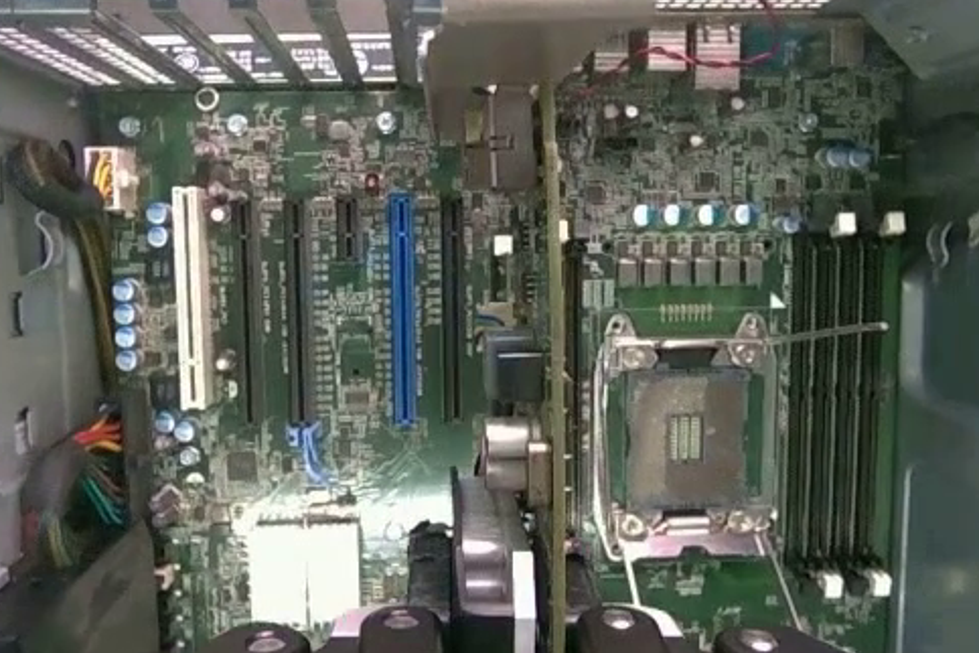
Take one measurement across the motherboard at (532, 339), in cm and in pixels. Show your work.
Actual span ≈ 31.5 cm
Opposite edges: (116, 335), (894, 344)
Span in pixels = √((894 − 116)² + (344 − 335)²) = 778 px
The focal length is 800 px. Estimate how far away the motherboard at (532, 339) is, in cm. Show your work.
Distance = focal length × actual span ÷ span in pixels = 800 × 31.5 ÷ 778 = 32.4 cm
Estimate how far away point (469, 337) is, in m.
0.321
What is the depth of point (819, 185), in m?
0.324
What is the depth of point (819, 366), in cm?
32.7
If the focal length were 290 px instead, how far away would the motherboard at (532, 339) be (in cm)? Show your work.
Distance = focal length × actual span ÷ span in pixels = 290 × 31.5 ÷ 778 = 11.7 cm
